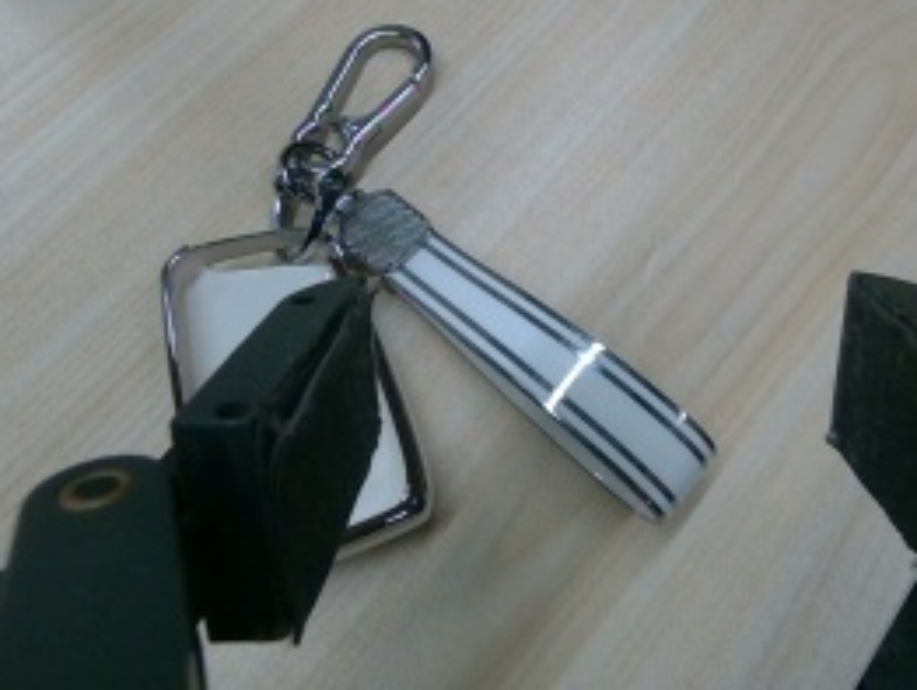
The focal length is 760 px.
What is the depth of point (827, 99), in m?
0.188
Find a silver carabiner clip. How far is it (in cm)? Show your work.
Position in the image: (334, 138)
Edges: (283, 227), (415, 29)
Size in the image = √((415 - 283)² + (227 - 29)²) = 238 px
Real size ≈ 5.8 cm
Distance = focal length × real size / size in the image = 760 × 5.8 / 238 = 18.5 cm
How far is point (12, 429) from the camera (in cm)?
15.1
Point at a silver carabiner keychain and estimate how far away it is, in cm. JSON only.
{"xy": [635, 439], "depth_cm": 13.7}
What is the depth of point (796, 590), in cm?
14.5
